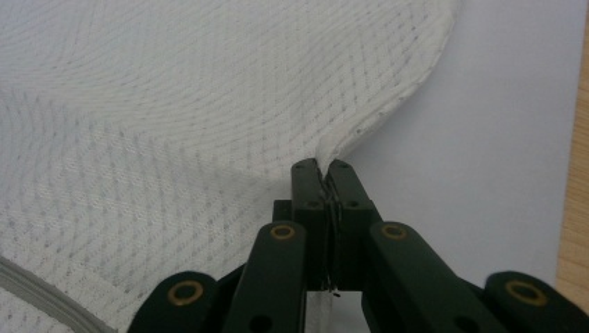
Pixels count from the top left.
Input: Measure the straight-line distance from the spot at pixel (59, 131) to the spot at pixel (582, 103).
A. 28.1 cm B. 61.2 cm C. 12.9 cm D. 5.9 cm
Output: A
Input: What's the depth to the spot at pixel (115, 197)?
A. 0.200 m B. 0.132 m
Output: B
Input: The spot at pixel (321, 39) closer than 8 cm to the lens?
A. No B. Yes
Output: A
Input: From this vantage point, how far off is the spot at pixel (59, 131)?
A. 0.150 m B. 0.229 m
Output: A
